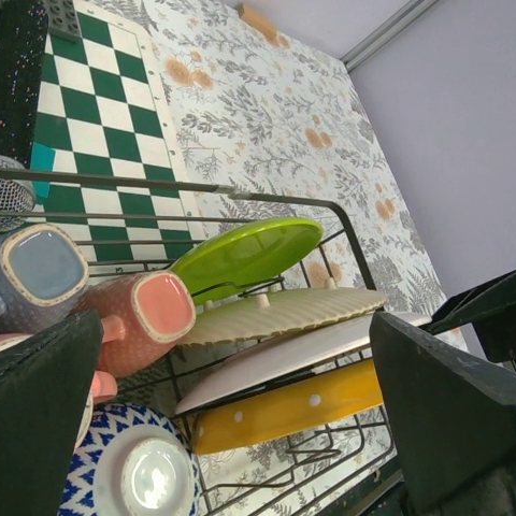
Operator: The lime-green plate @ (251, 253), left or right of the fingertips, and how much? Answer in cm.
Robot: right by 1.1 centimeters
Operator: How far is it, along the gripper's heading, from the fingertips to the lime-green plate? Answer in cm.
Robot: roughly 15.4 centimeters
Operator: Sideways adjustment for the blue-patterned bowl @ (133, 472)? Answer in cm.
Robot: left by 5.8 centimeters
Operator: Quick check: the dish rack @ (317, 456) or the pink mug @ (143, 300), which is closer to the claw?
Robot: the pink mug
